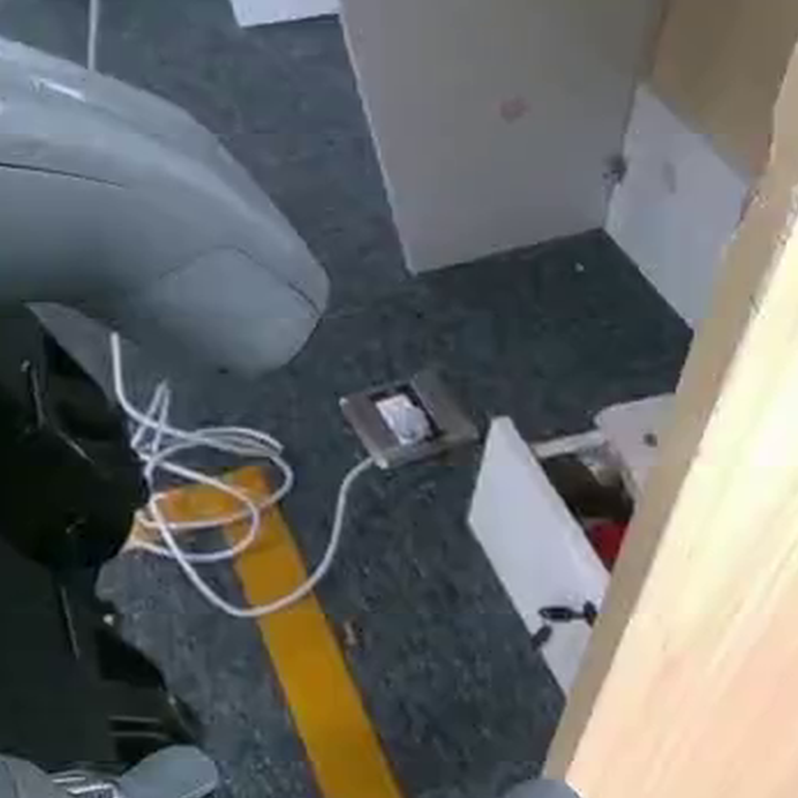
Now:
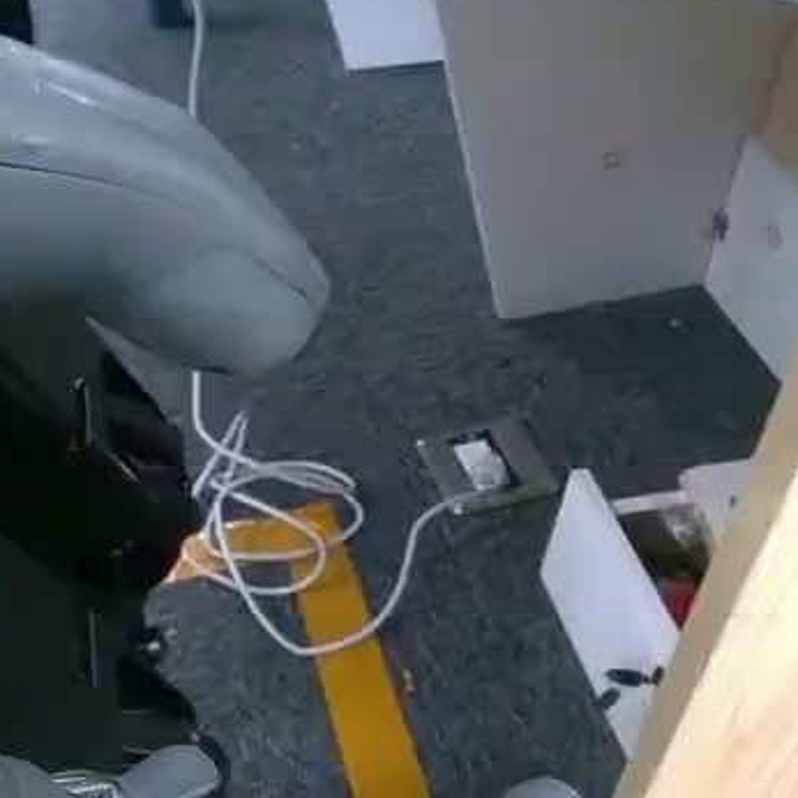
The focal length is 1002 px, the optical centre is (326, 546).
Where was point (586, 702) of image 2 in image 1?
[522, 640]
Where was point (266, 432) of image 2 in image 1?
[188, 399]
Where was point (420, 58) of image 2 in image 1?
[313, 13]
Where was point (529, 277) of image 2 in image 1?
[437, 230]
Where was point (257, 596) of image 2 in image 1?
[194, 563]
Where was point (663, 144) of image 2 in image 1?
[558, 92]
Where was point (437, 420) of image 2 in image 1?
[357, 378]
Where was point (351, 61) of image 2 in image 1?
[243, 18]
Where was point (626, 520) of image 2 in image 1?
[547, 463]
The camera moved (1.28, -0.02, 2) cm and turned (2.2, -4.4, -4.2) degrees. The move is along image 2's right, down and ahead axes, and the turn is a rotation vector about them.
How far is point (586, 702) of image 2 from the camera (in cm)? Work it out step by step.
In image 1: (522, 640)
Lens distortion: small
With the camera's turn undone = (522, 640) rotated by (-2.2, 4.4, 4.2) degrees = (595, 698)
Parallax in x = 595 - 586 = 9 px, too small to triangulate
Depth by eye ≈ 98.9 cm
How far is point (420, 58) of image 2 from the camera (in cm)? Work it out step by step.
In image 1: (313, 13)
Lens distortion: small
With the camera's turn undone = (313, 13) rotated by (-2.2, 4.4, 4.2) degrees = (427, 63)
Parallax in x = 427 - 420 = 7 px, too small to triangulate
Depth by eye ≈ 185.1 cm
